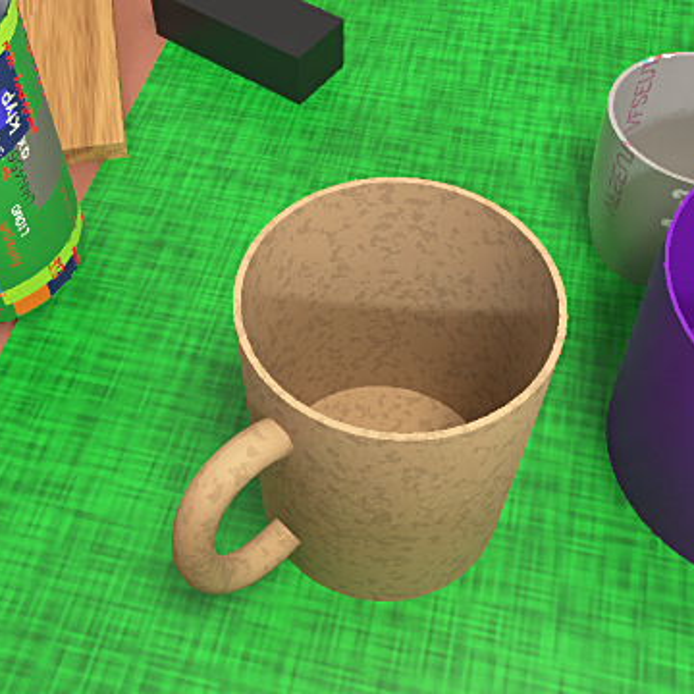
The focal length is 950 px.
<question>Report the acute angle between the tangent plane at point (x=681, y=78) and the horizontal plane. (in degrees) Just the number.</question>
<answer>89</answer>
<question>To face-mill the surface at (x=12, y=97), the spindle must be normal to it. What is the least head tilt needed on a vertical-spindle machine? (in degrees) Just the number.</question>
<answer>90</answer>
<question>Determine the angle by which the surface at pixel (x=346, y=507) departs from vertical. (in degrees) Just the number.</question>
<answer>1</answer>
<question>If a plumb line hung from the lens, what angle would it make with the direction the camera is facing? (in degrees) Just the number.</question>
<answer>35</answer>
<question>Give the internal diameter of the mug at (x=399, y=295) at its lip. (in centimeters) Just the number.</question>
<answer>7</answer>
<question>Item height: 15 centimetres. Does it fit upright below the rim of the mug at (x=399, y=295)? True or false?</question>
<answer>false</answer>
